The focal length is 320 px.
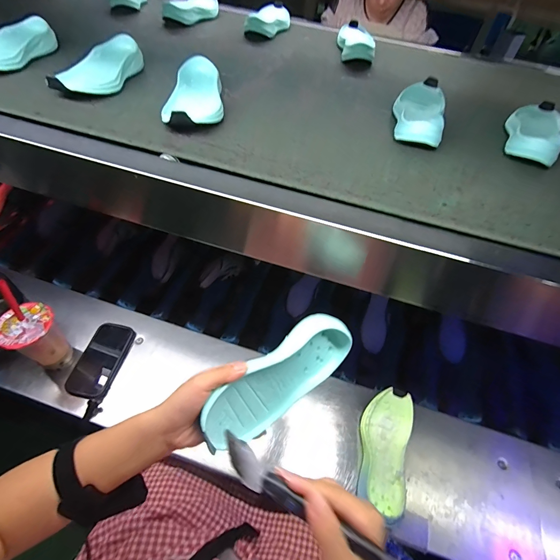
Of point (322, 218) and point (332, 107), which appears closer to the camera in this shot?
point (322, 218)

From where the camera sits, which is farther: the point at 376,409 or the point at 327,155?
the point at 376,409

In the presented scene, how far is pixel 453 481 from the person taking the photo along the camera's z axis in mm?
592

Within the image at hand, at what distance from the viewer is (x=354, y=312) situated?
851 millimetres

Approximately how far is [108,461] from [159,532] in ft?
0.891

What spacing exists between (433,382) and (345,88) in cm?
68.0

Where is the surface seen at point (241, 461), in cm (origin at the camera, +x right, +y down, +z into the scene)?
(-3.6, 16.6, 29.3)

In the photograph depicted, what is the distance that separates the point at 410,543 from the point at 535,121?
743 mm

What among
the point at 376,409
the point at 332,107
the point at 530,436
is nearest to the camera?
the point at 332,107

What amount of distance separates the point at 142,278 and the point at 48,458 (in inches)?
22.35

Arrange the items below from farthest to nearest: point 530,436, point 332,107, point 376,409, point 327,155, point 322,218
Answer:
point 530,436 → point 376,409 → point 332,107 → point 327,155 → point 322,218

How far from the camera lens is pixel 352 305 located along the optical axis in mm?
889

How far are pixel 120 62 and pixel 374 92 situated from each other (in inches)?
18.36

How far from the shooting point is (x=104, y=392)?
2.096 ft

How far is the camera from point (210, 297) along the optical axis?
0.827 m

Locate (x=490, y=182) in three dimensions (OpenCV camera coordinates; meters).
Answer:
(0.304, -0.142, 0.463)

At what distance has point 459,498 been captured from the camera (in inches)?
22.71

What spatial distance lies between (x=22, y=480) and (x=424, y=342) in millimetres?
778

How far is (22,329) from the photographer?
557 mm

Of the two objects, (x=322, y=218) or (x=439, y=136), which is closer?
(x=322, y=218)

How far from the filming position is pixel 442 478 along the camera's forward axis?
0.592 metres

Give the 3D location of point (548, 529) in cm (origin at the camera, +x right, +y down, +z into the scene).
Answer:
(47.5, 44.2, 56.5)

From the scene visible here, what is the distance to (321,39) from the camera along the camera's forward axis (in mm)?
773
